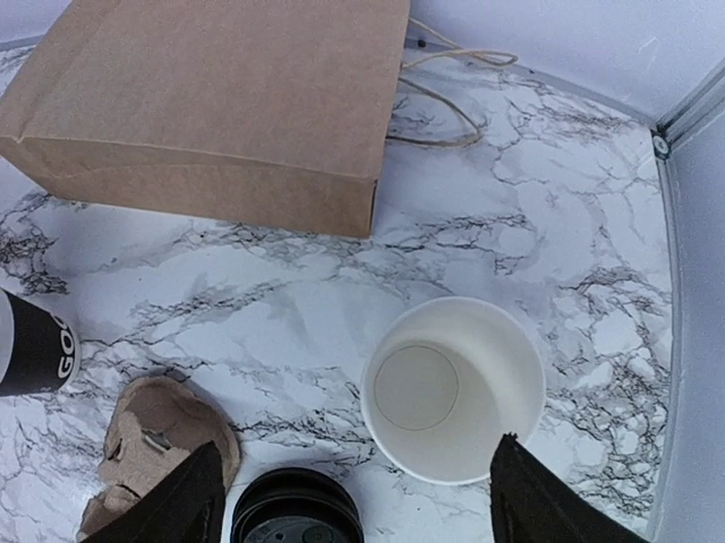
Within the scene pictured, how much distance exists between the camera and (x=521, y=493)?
0.241 feet

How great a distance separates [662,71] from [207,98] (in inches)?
18.32

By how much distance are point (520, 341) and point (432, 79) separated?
11.07 inches

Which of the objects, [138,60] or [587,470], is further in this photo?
[587,470]

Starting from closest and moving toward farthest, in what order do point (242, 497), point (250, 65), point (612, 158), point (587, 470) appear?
point (250, 65) < point (242, 497) < point (587, 470) < point (612, 158)

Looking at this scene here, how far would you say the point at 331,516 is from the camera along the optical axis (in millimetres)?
208

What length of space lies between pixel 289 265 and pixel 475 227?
0.496 feet

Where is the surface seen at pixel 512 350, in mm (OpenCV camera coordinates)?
(82, 42, 189)

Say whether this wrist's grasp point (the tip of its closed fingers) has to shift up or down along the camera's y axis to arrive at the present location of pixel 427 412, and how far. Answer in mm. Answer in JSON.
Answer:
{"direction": "down", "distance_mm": 49}

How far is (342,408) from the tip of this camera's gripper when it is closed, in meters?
0.178

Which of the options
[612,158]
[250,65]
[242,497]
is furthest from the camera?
[612,158]

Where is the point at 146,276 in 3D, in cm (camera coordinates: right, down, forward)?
(-16.8, 0.7, 28.8)

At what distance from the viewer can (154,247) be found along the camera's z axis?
295 mm

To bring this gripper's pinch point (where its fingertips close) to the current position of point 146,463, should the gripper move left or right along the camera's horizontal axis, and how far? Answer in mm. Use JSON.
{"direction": "left", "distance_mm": 132}

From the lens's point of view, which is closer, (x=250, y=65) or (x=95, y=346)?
(x=250, y=65)

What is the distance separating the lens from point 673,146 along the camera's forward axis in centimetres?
37.0

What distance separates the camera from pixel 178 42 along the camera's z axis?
218 mm

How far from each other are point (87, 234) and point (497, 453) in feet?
1.165

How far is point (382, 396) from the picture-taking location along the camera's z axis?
26.3 centimetres

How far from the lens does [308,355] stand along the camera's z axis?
275 millimetres

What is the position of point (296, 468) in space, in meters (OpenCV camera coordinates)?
(-0.040, 0.139, 0.246)

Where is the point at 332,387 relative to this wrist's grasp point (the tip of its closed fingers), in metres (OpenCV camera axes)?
(-0.016, 0.033, 0.176)

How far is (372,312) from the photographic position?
0.937 feet

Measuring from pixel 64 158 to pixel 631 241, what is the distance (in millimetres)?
491

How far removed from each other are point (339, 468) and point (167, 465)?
0.388ft

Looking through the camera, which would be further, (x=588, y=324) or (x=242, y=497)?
(x=588, y=324)

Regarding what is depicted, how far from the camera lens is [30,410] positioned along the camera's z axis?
0.816 feet
